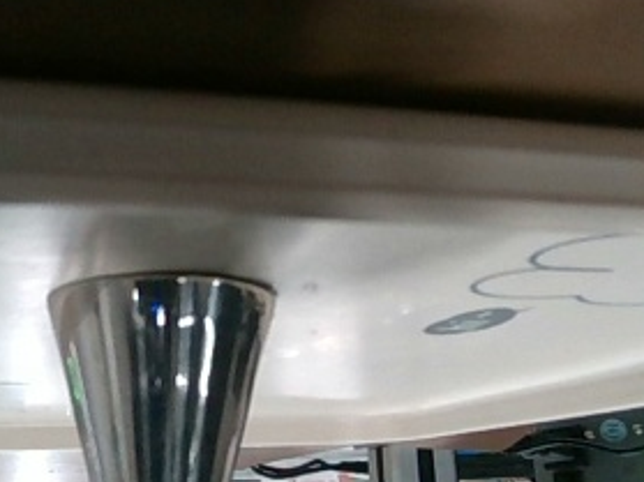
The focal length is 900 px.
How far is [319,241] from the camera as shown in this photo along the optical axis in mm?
131

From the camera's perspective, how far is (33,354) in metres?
0.203

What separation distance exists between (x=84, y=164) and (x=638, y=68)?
0.174ft

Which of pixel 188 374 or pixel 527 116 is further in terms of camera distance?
pixel 188 374

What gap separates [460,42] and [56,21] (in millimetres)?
35

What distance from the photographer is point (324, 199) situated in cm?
8.3

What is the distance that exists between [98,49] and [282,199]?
0.021 metres

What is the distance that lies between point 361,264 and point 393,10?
0.235 feet

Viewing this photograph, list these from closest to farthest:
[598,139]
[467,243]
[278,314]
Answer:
[598,139]
[467,243]
[278,314]

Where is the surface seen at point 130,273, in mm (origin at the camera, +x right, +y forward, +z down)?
(-30, 138, 5)

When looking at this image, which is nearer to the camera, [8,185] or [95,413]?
[8,185]

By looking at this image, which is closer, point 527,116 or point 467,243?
point 527,116

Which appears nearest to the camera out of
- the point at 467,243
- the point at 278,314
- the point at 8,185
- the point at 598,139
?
the point at 8,185

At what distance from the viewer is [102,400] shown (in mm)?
140

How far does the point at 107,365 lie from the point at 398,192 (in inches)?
2.84

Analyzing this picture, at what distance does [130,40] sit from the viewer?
7.7 centimetres

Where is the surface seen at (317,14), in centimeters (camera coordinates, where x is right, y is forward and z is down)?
(-0.1, 7.6, -1.9)

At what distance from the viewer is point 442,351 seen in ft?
0.773

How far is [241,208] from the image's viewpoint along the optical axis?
0.270 ft

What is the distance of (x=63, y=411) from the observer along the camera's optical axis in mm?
301

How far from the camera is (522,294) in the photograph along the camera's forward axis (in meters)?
0.173

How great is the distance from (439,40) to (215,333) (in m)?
0.073

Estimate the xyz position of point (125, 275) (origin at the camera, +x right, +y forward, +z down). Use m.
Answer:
(-0.031, 0.138, 0.005)
